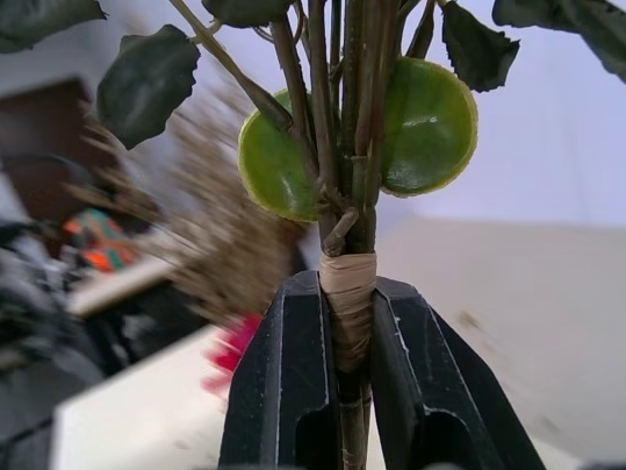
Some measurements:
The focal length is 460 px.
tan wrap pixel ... <347, 285>
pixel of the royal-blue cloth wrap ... No royal-blue cloth wrap in this image.
